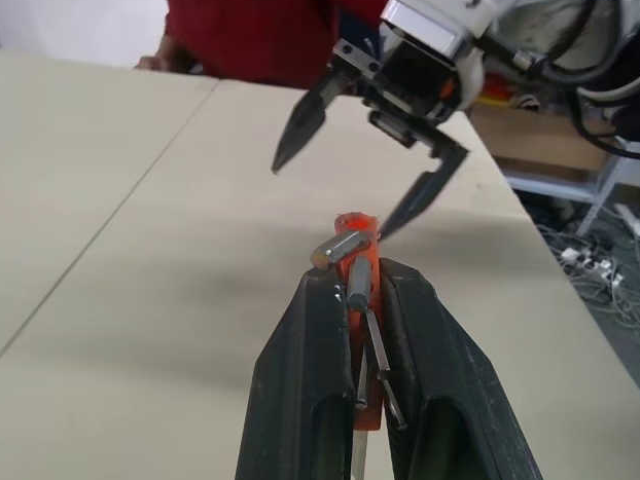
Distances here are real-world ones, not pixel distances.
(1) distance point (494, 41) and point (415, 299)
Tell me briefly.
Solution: About 175 millimetres apart.
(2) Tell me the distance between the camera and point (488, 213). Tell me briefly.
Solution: Somewhere near 399 millimetres.
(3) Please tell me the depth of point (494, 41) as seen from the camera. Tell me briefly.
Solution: Roughly 196 millimetres from the viewpoint.
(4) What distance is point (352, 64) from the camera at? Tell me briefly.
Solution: Roughly 224 millimetres.
